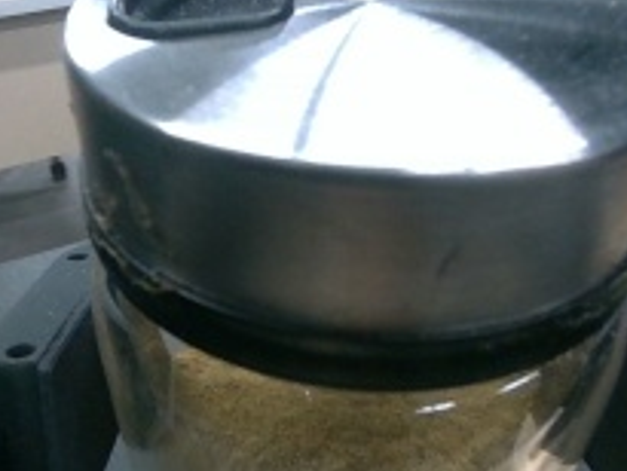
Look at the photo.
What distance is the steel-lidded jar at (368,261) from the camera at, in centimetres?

Roughly 4.9 cm

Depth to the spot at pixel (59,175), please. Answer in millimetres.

Roughly 2135 mm

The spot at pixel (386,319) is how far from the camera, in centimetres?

Roughly 5.2 cm

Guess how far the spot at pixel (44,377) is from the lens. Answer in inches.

Roughly 2.7 in

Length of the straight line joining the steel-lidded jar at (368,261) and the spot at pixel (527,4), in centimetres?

Roughly 3.4 cm

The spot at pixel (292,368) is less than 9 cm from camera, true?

Yes

